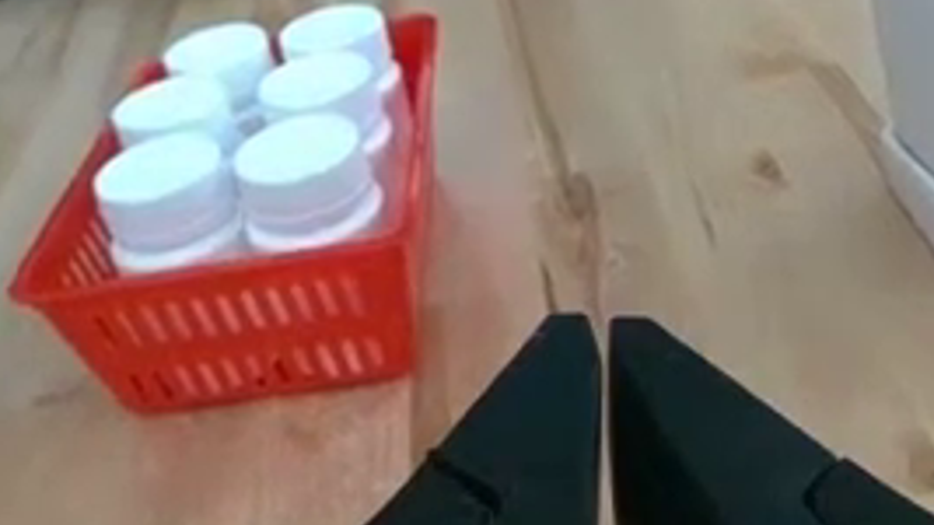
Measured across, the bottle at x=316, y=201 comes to 4 cm.
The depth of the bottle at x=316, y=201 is 30 cm.
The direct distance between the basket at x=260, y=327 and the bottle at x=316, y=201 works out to 4 cm.
